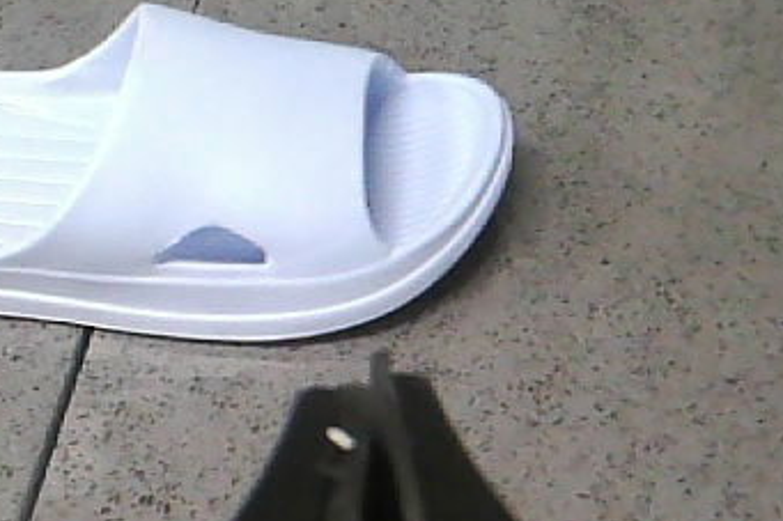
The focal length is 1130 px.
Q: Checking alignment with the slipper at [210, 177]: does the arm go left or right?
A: left
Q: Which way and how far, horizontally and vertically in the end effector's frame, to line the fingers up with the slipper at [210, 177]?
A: left by 4.3 cm, down by 4.6 cm
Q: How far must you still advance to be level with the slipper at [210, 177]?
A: 20.1 cm
